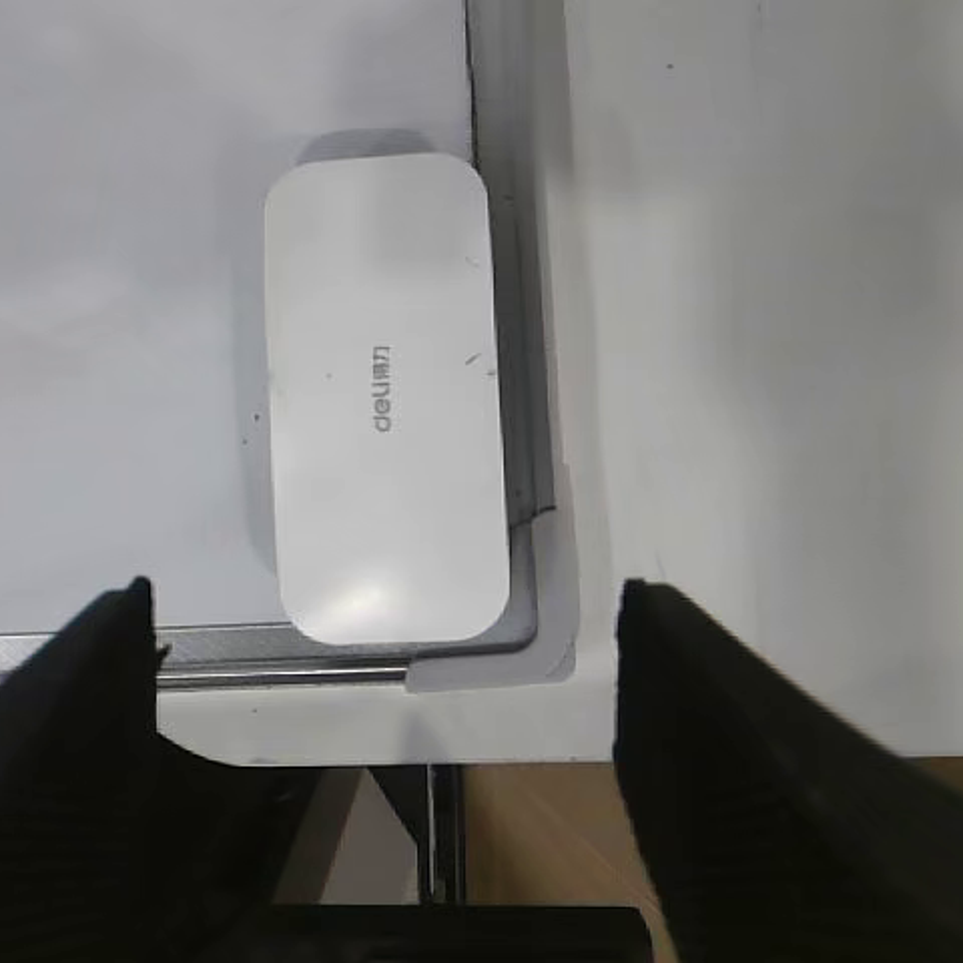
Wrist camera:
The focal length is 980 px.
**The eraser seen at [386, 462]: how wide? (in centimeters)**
6.2 cm

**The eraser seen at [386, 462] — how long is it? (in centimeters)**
13.7 cm

